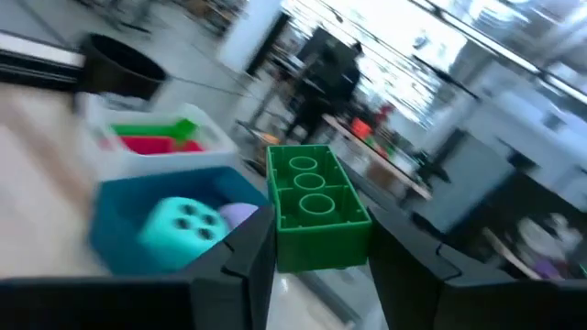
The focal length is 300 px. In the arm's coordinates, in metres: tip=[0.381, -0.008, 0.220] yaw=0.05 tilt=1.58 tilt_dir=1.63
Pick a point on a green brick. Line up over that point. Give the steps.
Green brick: at (314, 202)
Where the gripper would land: (322, 216)
Error right in the picture ≈ -0.006 m
Error up in the picture ≈ 0.000 m
Picture right, in the arm's axes = (cos(yaw), sin(yaw)) = (cos(0.05), sin(0.05)) = (0.999, 0.050)
Picture up, in the arm's axes = (-sin(yaw), cos(yaw)) = (-0.050, 0.999)
Move = error right × picture right + error up × picture up = -0.006 × (0.999, 0.050) + 0.000 × (-0.050, 0.999) = (-0.006, 0.000) m
Target = tip + move = (0.381, -0.008) + (-0.006, 0.000) = (0.375, -0.008) m
Length of the move = √((-0.006)² + 0.000²) = 0.006 m
Already lined up (within 0.02 m)? 0.006 < 0.02, so yes
